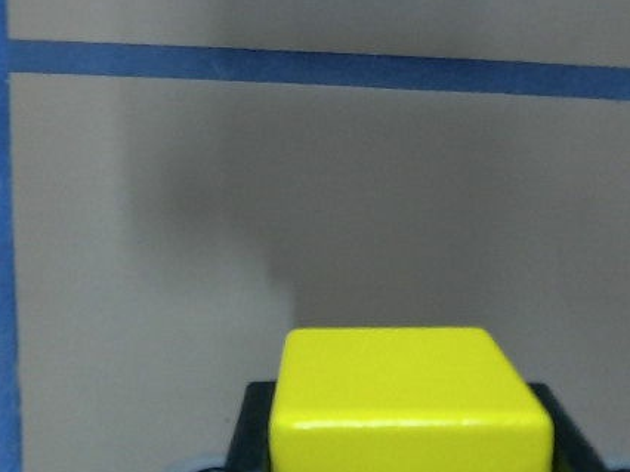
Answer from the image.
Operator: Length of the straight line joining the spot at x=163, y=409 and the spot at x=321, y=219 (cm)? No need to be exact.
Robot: Somewhere around 9cm.
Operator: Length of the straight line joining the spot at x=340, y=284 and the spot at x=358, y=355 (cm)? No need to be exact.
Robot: Somewhere around 8cm.
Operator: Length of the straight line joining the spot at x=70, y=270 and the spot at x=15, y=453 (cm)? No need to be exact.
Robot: Somewhere around 7cm.
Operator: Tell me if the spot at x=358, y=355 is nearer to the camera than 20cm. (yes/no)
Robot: Yes.
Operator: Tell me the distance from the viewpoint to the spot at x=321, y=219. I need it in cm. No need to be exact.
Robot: Close to 23cm.
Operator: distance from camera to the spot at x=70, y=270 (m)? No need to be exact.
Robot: It's 0.24m away.
